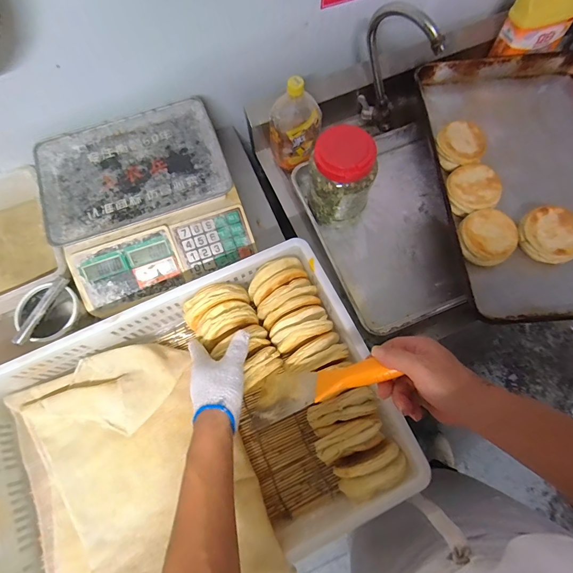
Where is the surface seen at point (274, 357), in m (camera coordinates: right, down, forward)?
(-0.019, 0.111, 0.534)

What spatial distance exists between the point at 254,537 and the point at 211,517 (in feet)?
0.498

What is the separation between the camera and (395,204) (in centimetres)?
76.3

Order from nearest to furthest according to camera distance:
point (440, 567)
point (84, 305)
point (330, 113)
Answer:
point (440, 567)
point (84, 305)
point (330, 113)

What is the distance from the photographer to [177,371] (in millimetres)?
584

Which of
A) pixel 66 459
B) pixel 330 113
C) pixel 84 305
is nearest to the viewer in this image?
pixel 66 459

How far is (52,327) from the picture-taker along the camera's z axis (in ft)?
2.145

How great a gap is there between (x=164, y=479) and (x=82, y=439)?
15.5 cm

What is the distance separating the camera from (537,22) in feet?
2.417

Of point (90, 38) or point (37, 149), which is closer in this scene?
point (90, 38)

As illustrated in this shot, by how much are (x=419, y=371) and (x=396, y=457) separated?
0.195 metres

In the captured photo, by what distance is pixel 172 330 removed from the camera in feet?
2.124

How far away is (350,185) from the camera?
63.8cm

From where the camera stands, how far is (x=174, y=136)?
679mm

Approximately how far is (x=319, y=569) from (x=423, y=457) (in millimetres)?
1120

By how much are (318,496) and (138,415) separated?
326 mm

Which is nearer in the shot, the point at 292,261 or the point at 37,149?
the point at 292,261

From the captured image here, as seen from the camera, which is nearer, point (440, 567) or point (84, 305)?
point (440, 567)

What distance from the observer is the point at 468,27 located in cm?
82.7

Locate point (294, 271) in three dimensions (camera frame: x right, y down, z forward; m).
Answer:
(0.013, -0.026, 0.591)

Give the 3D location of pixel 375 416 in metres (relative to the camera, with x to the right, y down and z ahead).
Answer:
(0.132, 0.193, 0.507)

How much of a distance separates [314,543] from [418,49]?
0.967 metres

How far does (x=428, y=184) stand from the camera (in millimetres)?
781
